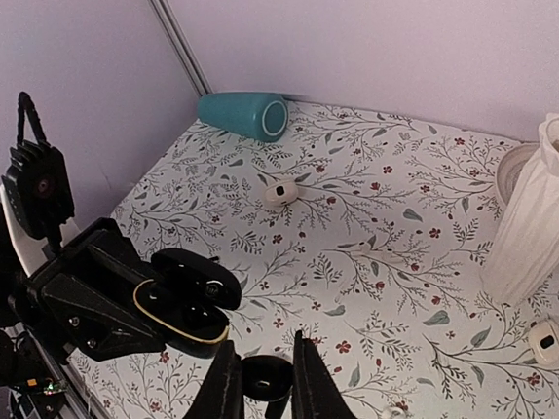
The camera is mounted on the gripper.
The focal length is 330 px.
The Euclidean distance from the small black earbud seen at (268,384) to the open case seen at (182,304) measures 0.09 metres.
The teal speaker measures 0.09 metres across.
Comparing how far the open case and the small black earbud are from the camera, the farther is the open case.
